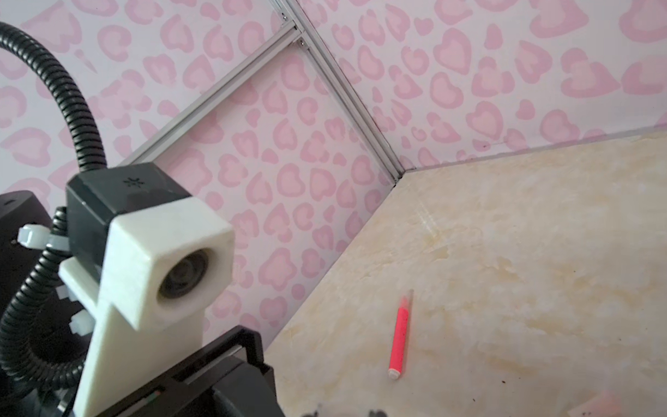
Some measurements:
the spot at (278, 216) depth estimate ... 81 centimeters
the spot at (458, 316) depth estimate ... 45 centimeters
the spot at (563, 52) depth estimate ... 52 centimeters
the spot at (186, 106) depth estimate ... 73 centimeters
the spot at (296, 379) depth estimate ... 57 centimeters
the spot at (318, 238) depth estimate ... 86 centimeters
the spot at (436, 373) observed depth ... 41 centimeters
